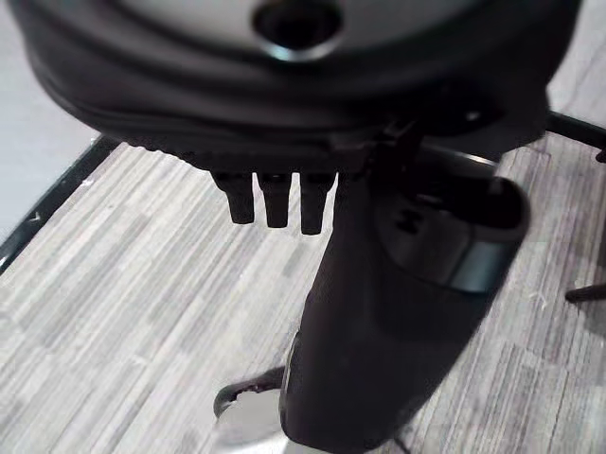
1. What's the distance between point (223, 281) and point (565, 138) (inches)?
36.1 inches
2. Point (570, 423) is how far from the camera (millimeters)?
492 millimeters
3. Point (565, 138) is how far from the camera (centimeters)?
71.4 centimeters
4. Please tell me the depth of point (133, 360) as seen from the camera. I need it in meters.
0.624 meters
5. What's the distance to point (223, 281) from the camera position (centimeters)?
66.4 centimeters
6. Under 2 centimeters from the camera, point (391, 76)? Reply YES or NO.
NO
